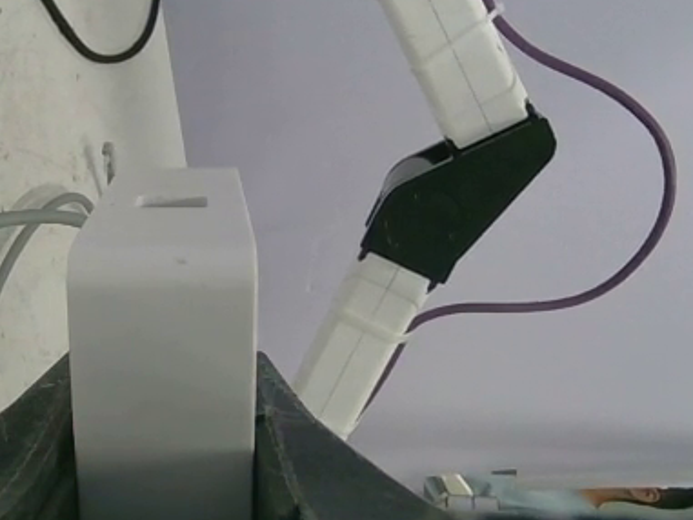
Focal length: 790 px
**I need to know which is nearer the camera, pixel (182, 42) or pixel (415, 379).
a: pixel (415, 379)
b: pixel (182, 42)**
b

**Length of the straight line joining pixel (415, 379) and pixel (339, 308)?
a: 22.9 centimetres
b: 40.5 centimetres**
b

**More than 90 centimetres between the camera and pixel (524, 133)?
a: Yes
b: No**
b

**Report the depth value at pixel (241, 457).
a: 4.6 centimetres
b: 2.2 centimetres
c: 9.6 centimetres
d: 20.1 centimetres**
c

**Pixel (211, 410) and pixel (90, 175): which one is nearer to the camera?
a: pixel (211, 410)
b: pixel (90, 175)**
a

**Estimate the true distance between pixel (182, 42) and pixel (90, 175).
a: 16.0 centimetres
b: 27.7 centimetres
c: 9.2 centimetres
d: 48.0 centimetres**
b

